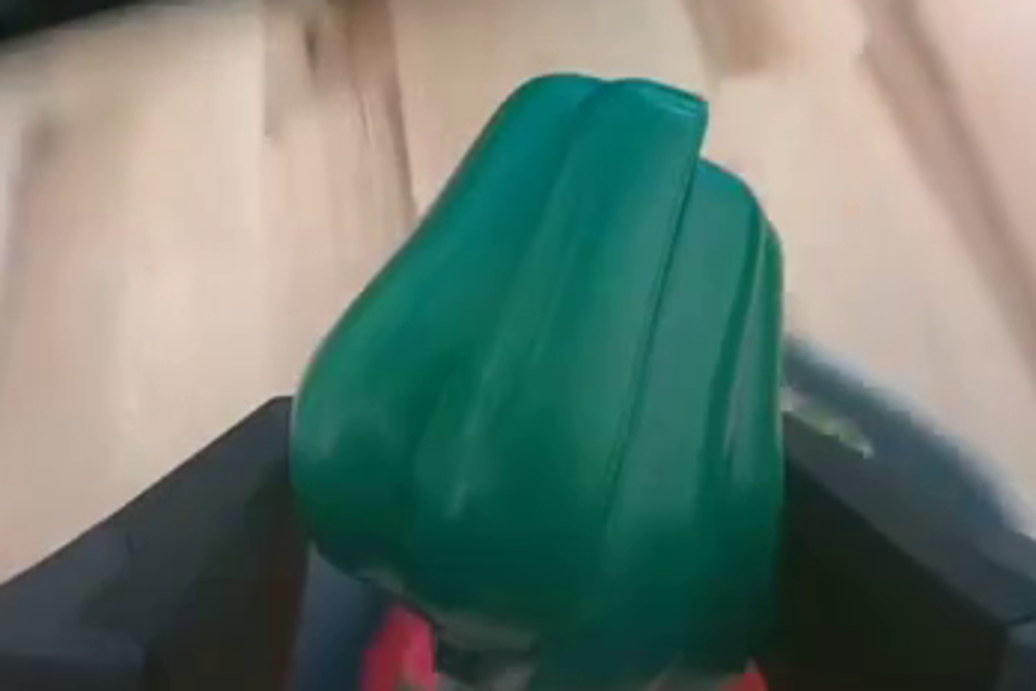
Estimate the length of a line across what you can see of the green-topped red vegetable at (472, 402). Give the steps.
Physical span ≈ 4.0 cm
Opposite edges: (296, 402), (778, 402)
Apparent span = 778 − 296 = 482 px
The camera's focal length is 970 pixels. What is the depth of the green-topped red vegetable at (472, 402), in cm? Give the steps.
Depth = focal length × physical span ÷ apparent span = 970 × 4.0 ÷ 482 = 8.0 cm
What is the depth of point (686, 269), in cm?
8.0
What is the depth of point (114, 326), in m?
0.29
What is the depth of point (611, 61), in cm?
29.5
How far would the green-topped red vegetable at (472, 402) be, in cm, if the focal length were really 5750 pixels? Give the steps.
Depth = focal length × physical span ÷ apparent span = 5750 × 4.0 ÷ 482 = 47.7 cm
